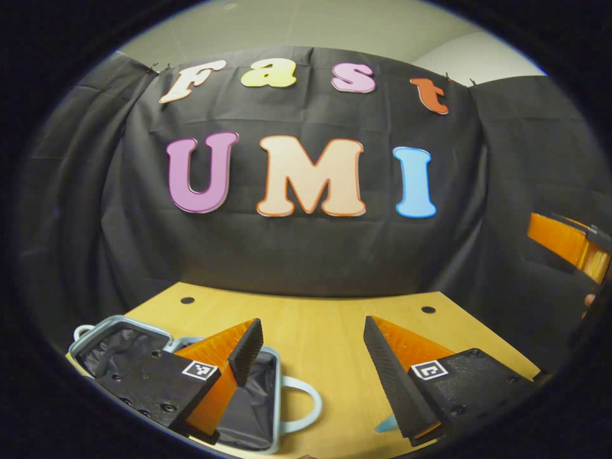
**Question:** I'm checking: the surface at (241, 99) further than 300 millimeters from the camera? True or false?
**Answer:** True

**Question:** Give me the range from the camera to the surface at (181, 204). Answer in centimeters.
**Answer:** About 64.5 centimeters

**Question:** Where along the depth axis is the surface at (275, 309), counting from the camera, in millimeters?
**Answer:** About 598 millimeters

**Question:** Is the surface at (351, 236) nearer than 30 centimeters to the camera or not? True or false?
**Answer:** False

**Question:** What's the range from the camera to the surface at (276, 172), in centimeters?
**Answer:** About 62.7 centimeters

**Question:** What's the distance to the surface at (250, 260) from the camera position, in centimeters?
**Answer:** About 68.7 centimeters

